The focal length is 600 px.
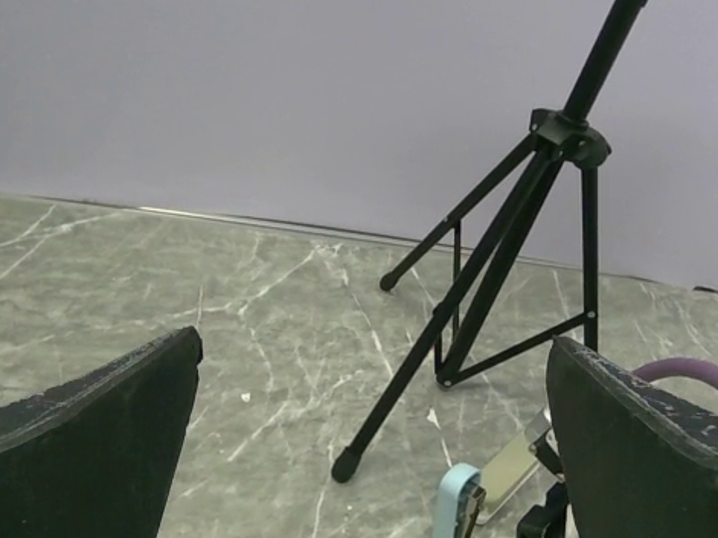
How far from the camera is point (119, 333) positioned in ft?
1.833

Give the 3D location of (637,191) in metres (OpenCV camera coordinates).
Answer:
(0.403, -0.112, 0.836)

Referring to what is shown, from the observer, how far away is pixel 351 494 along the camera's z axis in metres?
0.479

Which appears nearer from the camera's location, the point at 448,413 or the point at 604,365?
the point at 604,365

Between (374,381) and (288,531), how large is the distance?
0.182 meters

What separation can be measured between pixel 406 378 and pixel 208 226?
369 millimetres

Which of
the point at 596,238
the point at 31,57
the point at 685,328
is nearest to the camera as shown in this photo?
the point at 596,238

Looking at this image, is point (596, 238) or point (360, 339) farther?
point (360, 339)

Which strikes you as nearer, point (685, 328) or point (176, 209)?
point (176, 209)

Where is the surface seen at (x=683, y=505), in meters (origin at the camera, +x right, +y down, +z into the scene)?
(0.042, 0.031, 0.074)

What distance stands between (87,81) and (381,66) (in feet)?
1.035

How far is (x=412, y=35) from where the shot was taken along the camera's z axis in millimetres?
660

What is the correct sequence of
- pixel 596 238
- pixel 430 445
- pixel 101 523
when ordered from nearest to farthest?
pixel 101 523, pixel 596 238, pixel 430 445

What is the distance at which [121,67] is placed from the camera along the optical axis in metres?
0.642

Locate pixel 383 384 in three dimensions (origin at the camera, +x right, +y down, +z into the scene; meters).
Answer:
(0.025, 0.115, 0.590)

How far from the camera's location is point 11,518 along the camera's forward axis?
80 mm

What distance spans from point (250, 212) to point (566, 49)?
432 mm

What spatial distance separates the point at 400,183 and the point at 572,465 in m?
0.668

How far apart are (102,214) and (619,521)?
2.285ft

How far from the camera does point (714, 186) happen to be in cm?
84.6

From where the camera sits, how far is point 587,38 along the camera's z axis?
2.240ft

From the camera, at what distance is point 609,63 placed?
0.414 m

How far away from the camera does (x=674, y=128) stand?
30.71 inches
